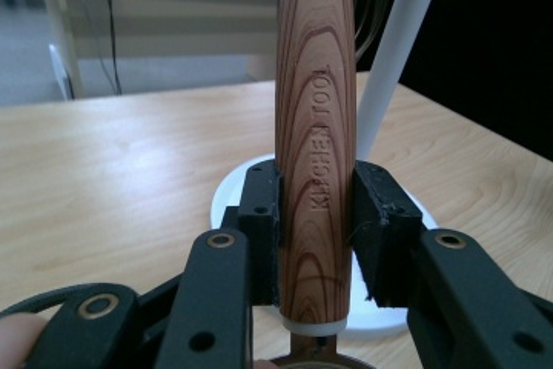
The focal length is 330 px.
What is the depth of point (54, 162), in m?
0.31
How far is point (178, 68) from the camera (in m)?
2.29
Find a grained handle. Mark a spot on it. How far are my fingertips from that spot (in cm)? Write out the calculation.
Where the fingertips would meet: pixel (310, 190), depth ~ 11.2 cm
Grained handle: pixel (315, 66), depth ~ 9.8 cm
Ahead = object depth - fingertip depth = 9.8 - 11.2 = -1.4 cm
Right of the fingertips ~ 0.0 cm
Down from the fingertips ~ -3.6 cm
Distance = sqrt(ahead**2 + right**2 + down**2) = sqrt((-1.4)**2 + 0.0**2 + (-3.6)**2) = 3.9 cm
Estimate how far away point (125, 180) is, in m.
0.31
